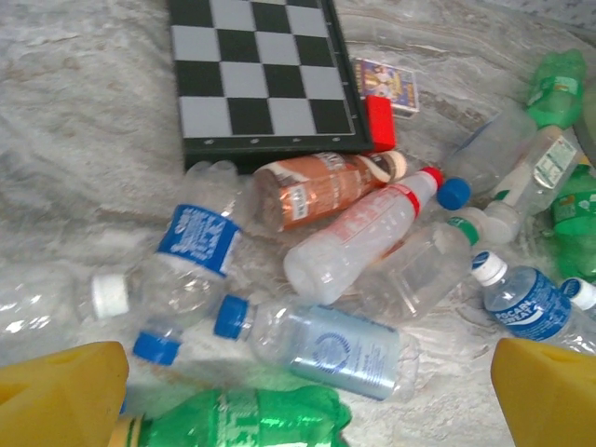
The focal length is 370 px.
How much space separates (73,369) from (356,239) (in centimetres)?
24.6

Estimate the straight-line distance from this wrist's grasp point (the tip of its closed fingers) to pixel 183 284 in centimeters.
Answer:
18.3

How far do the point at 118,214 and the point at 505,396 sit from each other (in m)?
0.305

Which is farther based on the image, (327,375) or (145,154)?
(145,154)

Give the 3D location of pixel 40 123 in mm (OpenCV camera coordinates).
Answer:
(-227, -87, 313)

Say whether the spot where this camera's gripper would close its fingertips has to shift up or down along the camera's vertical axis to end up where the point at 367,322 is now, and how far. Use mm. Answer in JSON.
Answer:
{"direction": "down", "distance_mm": 43}

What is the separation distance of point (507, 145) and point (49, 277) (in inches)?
17.53

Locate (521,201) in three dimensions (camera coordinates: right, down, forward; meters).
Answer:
(0.239, -0.024, 0.394)

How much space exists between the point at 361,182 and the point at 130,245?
0.208 metres

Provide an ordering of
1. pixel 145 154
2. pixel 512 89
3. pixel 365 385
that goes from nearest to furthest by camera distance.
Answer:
pixel 365 385 < pixel 145 154 < pixel 512 89

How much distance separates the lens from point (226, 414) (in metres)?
0.235

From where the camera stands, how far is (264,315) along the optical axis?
0.895ft

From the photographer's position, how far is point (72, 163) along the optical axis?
310 mm

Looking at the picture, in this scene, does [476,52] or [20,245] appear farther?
[476,52]

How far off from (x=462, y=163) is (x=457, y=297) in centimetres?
14.3

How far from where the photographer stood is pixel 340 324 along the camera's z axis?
277 millimetres

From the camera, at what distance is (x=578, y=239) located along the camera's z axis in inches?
16.52

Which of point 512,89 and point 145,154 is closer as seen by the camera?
point 145,154

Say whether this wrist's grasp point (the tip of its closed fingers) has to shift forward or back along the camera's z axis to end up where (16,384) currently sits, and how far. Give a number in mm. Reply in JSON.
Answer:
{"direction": "back", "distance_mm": 23}

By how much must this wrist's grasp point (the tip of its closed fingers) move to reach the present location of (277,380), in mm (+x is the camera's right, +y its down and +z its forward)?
(-23, 95, 211)

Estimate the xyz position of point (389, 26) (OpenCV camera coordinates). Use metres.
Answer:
(0.118, -0.267, 0.489)

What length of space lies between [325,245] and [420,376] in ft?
0.544

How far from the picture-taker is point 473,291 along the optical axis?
1.285ft

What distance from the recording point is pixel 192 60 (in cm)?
33.2

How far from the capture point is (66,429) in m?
0.072

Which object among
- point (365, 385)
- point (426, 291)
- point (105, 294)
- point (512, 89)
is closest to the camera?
point (105, 294)

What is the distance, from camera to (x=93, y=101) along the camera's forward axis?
0.333 m
